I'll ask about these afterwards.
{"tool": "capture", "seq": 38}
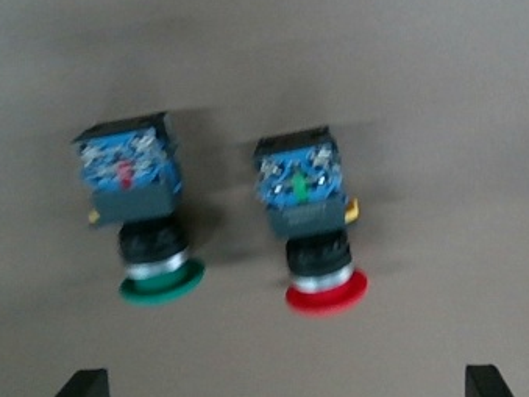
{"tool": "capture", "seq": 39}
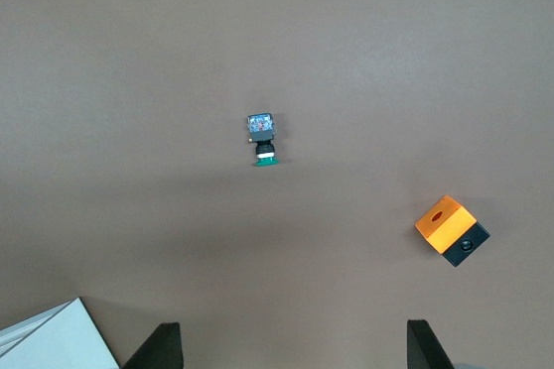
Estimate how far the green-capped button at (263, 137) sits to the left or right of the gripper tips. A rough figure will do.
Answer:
The left/right gap between the gripper fingers and the green-capped button at (263, 137) measures 0.07 m left.
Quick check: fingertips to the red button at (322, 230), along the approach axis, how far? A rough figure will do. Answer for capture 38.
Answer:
Along the tool axis, the red button at (322, 230) sits beyond the tool tip by 0.10 m.
